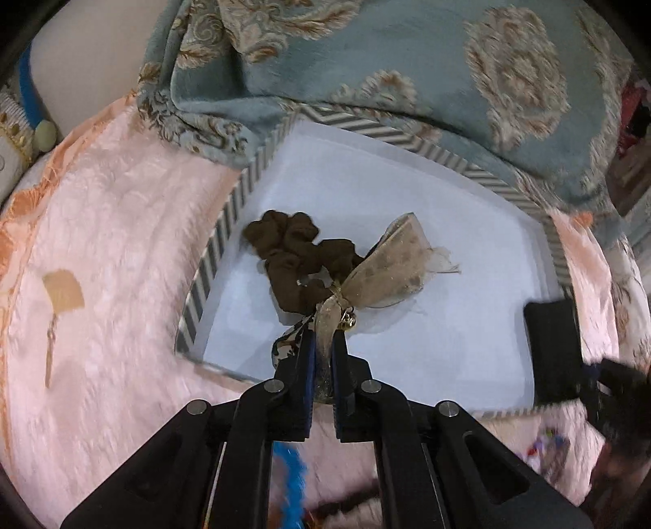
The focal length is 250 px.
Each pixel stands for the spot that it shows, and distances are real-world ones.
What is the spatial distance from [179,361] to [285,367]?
74 mm

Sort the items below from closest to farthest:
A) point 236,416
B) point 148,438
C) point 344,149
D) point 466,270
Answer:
point 236,416 → point 148,438 → point 466,270 → point 344,149

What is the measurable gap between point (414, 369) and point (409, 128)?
23.9 cm

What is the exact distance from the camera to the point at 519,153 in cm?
24.3

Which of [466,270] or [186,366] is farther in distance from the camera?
[466,270]

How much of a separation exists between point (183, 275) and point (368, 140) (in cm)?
19.4

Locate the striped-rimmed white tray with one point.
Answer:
(228, 228)

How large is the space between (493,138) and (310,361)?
1.092 ft

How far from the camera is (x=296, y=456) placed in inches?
4.15

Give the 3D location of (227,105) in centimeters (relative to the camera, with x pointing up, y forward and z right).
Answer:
(17.5, 20.4, -10.3)

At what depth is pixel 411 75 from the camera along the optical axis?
19.6cm

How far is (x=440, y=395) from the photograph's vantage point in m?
0.139

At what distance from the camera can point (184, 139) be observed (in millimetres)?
196

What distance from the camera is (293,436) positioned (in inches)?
2.53

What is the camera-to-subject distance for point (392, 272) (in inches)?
5.44

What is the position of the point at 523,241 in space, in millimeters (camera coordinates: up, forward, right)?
(38, 228, 235)

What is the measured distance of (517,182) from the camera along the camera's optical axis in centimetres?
25.4

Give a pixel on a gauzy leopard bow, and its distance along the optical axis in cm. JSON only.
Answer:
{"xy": [326, 265], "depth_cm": 15.1}

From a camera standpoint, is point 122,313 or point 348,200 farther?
point 348,200
